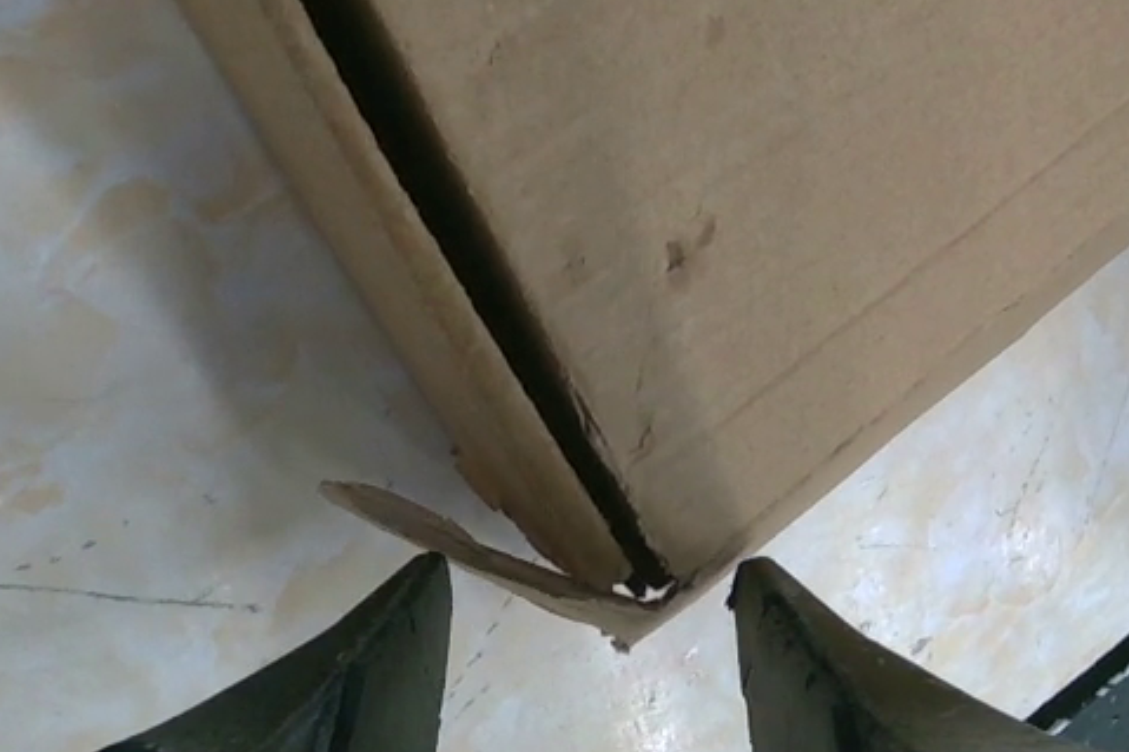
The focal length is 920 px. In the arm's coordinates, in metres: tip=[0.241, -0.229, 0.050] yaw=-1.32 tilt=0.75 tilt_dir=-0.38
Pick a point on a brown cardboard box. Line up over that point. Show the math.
Brown cardboard box: pixel (689, 185)
Where the gripper would land: (511, 510)
Error right in the picture ≈ -0.006 m (measured in the arm's xy plane; from this camera angle, the point appears right of the landing spot)
Error up in the picture ≈ 0.061 m
Picture right, in the arm's axes = (cos(yaw), sin(yaw)) = (cos(-1.32), sin(-1.32)) = (0.248, -0.969)
Picture up, in the arm's axes = (-sin(yaw), cos(yaw)) = (0.969, 0.248)
Move = error right · picture right + error up · picture up = -0.006 · (0.248, -0.969) + 0.061 · (0.969, 0.248) = (0.058, 0.021) m
Goal = tip + move = (0.241, -0.229) + (0.058, 0.021) = (0.299, -0.208) m
Length of the move = √(0.058² + 0.021²) = 0.062 m
Lined up before moving (within 0.02 m)? 0.062 ≥ 0.02, so no
